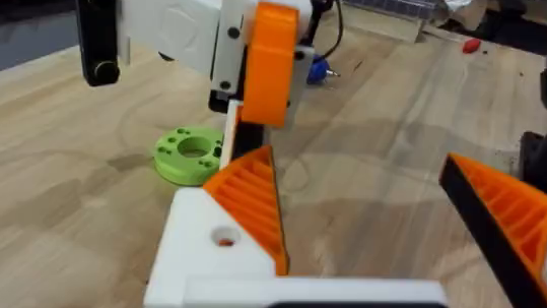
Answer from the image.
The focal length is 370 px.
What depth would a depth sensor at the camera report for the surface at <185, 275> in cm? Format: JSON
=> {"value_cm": 9.6}
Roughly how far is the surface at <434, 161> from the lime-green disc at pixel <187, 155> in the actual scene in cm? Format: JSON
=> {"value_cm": 31.3}
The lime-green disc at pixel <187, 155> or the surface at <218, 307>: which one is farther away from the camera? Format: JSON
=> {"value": "lime-green disc at pixel <187, 155>"}
